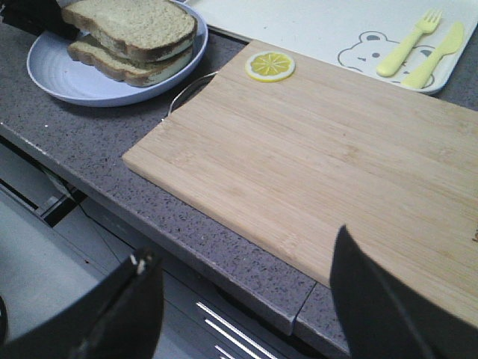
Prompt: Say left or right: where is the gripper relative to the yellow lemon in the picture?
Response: left

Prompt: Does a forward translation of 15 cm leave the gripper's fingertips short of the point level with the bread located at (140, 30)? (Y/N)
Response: Y

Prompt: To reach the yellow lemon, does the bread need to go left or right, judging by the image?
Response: right

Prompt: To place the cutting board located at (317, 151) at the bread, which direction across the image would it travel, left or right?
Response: left

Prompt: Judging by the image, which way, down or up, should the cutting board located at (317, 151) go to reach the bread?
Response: up

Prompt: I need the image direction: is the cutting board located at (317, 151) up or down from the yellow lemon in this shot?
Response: down

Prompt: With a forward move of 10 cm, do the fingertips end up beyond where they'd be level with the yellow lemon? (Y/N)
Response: N

